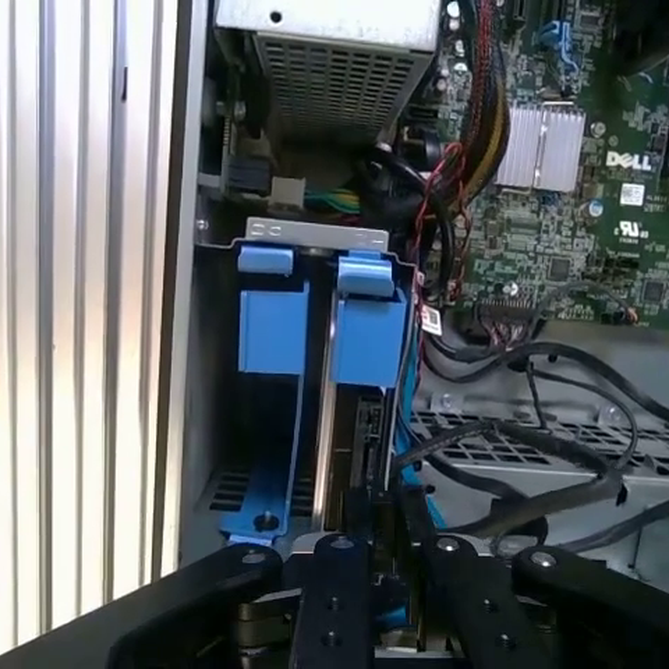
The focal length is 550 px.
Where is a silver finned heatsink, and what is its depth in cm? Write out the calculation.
Pixel: (541, 160)
Edges: (535, 187), (547, 105)
Size in pixels = sqrt((547 - 535)^2 + (187 - 105)^2) = 83 px
Real size ≈ 4.4 cm
Depth = focal length * real size / size in pixels = 550 * 4.4 / 83 = 29.2 cm
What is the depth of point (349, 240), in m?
0.171
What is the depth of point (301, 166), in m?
0.289
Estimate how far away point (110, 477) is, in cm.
33.7
